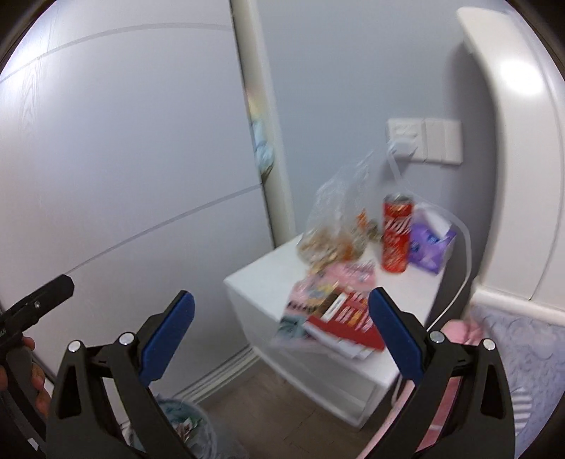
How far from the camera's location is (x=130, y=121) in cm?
35.5

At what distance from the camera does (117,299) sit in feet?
1.337

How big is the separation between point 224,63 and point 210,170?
336 millimetres

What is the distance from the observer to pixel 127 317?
430 millimetres

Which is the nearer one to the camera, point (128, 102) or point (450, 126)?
point (450, 126)

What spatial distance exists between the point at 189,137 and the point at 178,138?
3.1 cm

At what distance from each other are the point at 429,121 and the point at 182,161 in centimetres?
56.9

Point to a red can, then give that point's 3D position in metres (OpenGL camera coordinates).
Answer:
(398, 233), at (0.200, 0.001, -0.331)

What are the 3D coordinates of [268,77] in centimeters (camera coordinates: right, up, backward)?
(-3.7, 47.6, -53.2)

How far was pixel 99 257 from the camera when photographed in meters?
0.366

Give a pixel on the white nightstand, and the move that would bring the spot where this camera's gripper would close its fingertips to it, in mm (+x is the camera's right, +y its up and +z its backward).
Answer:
[268, 281], offset (-26, -59, -301)

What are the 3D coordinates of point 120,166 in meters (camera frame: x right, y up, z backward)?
(-0.357, 0.152, -0.369)

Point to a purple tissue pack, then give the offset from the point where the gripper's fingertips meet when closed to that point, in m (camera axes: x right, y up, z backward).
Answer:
[429,247], offset (0.275, 0.012, -0.202)

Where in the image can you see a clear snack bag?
(339, 226)

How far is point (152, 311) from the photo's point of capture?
1.575 feet

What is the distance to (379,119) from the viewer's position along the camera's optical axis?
1.305ft

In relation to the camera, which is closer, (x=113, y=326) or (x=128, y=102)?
(x=128, y=102)

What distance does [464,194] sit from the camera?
0.322 meters

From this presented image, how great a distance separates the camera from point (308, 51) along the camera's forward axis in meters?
0.418

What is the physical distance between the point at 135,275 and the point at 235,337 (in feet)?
1.395

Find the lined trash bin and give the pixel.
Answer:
(183, 429)

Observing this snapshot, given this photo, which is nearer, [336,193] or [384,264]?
[384,264]
